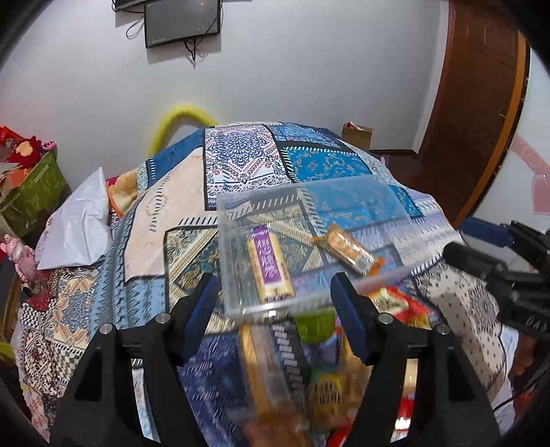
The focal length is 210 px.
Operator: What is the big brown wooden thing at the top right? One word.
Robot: Door
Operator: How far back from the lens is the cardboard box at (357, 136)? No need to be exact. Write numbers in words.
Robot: One hundred nineteen centimetres.
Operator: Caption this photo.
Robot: Gripper over snacks on a patterned bed
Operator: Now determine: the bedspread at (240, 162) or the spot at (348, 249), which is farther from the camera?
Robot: The bedspread.
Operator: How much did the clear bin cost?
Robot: Can't tell from the photo.
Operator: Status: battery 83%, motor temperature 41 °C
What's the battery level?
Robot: 83%
